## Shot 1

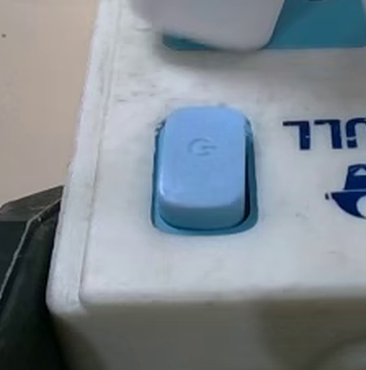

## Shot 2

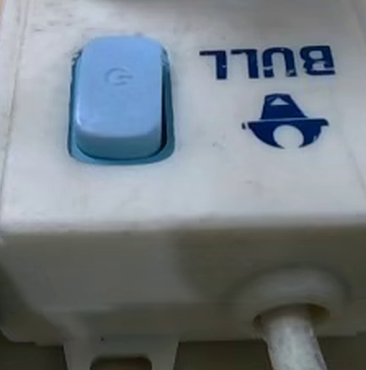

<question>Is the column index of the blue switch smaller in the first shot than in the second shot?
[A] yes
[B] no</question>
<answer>[B] no</answer>
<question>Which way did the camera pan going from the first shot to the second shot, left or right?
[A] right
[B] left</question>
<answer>[A] right</answer>
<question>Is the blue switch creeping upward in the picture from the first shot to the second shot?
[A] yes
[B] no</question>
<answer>[A] yes</answer>
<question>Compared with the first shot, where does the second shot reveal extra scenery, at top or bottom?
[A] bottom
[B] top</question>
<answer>[A] bottom</answer>
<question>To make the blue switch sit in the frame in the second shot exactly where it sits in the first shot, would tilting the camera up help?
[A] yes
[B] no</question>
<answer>[A] yes</answer>
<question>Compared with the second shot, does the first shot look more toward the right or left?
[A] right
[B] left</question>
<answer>[B] left</answer>
